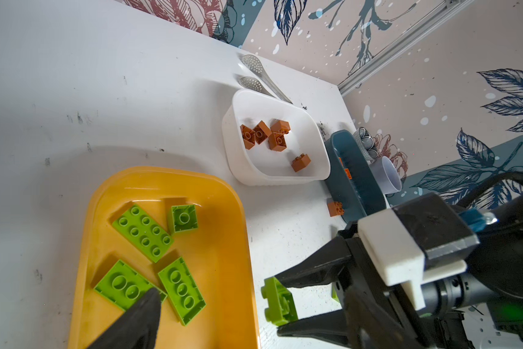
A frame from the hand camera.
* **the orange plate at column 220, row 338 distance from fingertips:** 0.215 metres
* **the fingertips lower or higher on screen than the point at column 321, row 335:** higher
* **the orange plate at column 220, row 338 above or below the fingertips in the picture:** below
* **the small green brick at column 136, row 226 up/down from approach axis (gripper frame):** 0.065 metres down
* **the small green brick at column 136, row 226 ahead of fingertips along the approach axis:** 0.129 metres
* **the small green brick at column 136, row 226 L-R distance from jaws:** 0.131 metres left
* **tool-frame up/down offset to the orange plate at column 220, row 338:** 0.194 metres down
